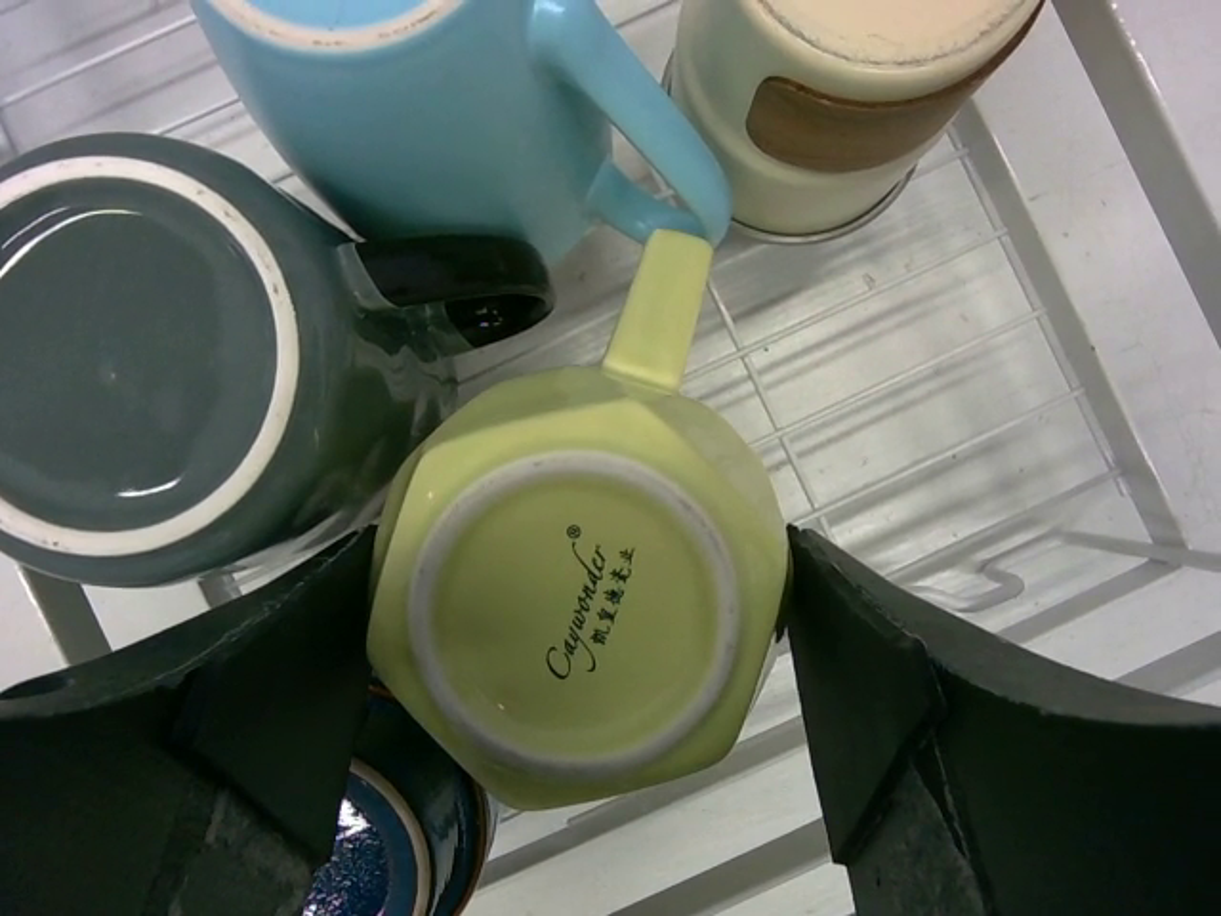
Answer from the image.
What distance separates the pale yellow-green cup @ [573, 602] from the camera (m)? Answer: Its depth is about 0.109 meters.
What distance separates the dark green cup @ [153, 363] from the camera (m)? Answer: Its depth is about 0.131 meters.
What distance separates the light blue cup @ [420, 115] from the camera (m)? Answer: Its depth is about 0.127 meters.
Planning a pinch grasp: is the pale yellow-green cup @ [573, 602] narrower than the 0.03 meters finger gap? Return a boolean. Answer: false
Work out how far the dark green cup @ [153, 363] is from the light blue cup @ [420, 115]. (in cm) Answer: Just about 6.4 centimeters.
